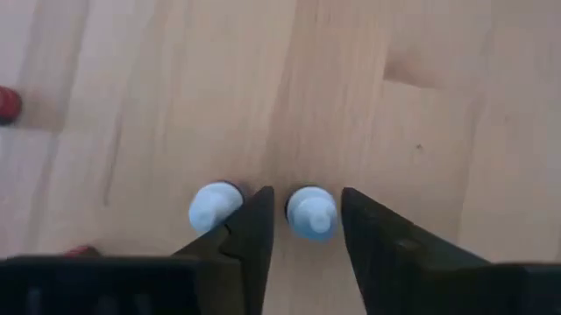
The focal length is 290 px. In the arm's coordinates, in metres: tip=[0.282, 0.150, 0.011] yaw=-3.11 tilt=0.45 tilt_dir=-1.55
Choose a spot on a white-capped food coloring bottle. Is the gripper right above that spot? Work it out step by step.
White-capped food coloring bottle: at (310, 213)
Where the gripper would land: (307, 206)
Gap right in the image: about 0.000 m
Gap up in the image: about -0.002 m
Image right, in the arm's axes = (cos(yaw), sin(yaw)) = (cos(-3.11), sin(-3.11)) = (-1.000, -0.032)
Image up, in the arm's axes = (-sin(yaw), cos(yaw)) = (0.032, -1.000)
Move = gap right * image right + gap up * image up = 0.000 * (-1.000, -0.032) + (-0.002) * (0.032, -1.000) = (0.000, 0.002) m
Target = tip + move = (0.282, 0.150) + (0.000, 0.002) = (0.282, 0.152) m
Distance to move = sqrt(0.000^2 + 0.002^2) = 0.002 m
Lined up (within 0.02 m)? 0.002 < 0.02, so yes
